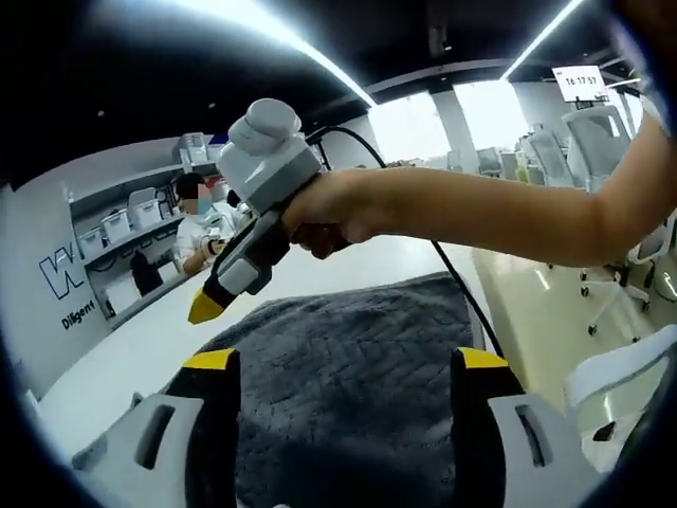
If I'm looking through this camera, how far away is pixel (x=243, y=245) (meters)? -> 0.170 m
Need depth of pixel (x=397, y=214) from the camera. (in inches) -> 5.8 in
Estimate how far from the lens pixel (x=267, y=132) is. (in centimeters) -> 13.6 cm
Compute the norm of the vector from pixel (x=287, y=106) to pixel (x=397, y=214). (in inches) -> 4.7 in
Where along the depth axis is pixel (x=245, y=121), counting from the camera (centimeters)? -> 13.0 cm
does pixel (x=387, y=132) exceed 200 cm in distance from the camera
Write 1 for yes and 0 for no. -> 1
